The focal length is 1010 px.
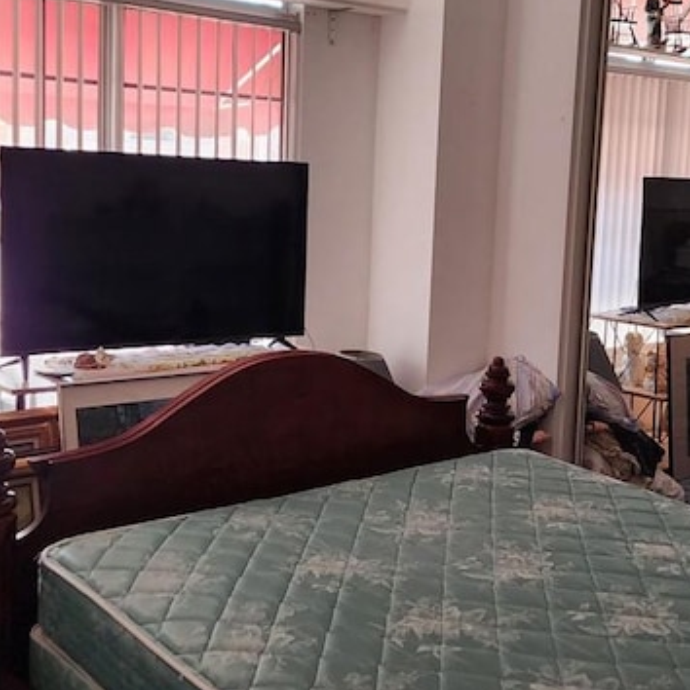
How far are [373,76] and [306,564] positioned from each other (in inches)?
108

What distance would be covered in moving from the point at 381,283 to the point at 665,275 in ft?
3.88

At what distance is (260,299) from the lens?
3.68 metres

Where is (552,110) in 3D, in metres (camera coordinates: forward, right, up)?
(3.98, 0.84, 0.95)

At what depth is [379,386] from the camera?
2691 millimetres

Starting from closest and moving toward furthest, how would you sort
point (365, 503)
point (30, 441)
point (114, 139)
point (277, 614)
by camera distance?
point (277, 614) < point (365, 503) < point (30, 441) < point (114, 139)

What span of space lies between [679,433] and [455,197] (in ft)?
4.25

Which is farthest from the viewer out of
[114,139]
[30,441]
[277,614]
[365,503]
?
[114,139]

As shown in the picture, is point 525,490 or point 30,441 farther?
point 30,441

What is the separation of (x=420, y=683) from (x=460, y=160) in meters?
2.84

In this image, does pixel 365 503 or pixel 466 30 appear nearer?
pixel 365 503

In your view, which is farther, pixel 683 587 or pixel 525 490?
pixel 525 490

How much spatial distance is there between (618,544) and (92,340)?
1.87 metres

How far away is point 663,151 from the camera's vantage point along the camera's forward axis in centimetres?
377

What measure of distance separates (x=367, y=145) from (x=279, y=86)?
45cm

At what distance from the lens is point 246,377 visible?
7.99ft

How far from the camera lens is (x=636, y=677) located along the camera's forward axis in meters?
1.62

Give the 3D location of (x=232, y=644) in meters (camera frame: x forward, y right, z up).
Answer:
(1.67, -0.18, -0.48)

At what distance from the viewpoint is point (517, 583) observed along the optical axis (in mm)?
1951

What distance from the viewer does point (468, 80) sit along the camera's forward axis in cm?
404

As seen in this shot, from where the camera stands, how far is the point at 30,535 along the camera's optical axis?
215 cm

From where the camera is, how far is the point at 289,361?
252 centimetres

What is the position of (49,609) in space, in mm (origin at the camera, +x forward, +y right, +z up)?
(2029, -568, -507)
